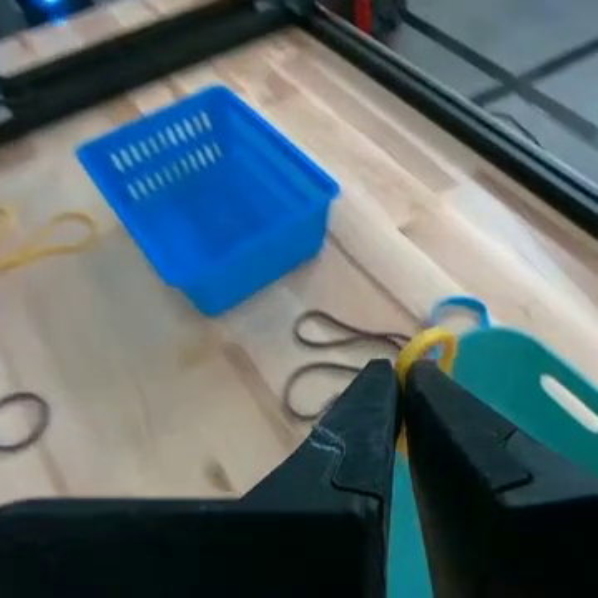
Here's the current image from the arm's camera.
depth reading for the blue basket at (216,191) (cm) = 40.1
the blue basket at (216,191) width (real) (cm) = 11.6
